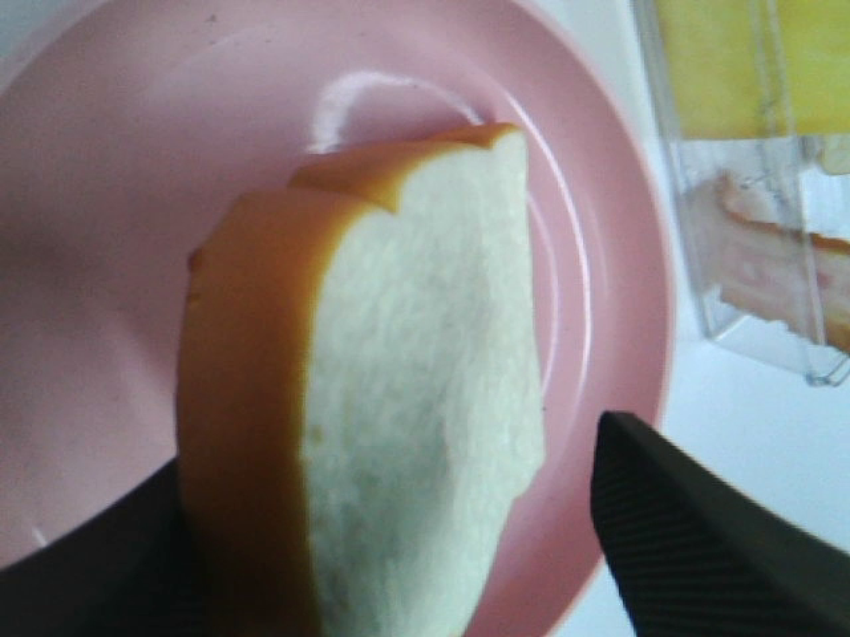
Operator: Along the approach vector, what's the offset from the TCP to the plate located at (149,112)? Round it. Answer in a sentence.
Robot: Counting only the direction the gripper points, the plate located at (149,112) is ahead of the jaw tips by 5cm.
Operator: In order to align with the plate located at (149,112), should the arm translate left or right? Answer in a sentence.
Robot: The lateral correction needed for the plate located at (149,112) is to the left.
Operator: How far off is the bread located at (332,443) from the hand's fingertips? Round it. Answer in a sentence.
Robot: From the end effector fingertips to the bread located at (332,443) it is 4cm.
